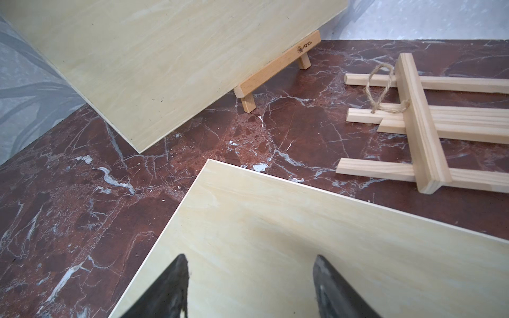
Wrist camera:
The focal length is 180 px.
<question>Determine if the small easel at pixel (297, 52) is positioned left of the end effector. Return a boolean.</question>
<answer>false</answer>
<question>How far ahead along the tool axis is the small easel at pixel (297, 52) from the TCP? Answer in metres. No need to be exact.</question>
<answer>approx. 0.30 m</answer>
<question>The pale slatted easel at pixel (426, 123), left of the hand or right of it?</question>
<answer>right</answer>
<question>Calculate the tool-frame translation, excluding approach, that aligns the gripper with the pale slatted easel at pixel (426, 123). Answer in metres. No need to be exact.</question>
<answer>right: 0.19 m and up: 0.04 m</answer>
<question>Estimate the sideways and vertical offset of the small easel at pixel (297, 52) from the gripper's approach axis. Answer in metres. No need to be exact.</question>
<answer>right: 0.08 m and up: 0.11 m</answer>
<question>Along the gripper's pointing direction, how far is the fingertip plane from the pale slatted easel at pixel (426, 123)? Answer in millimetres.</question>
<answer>approx. 129 mm</answer>
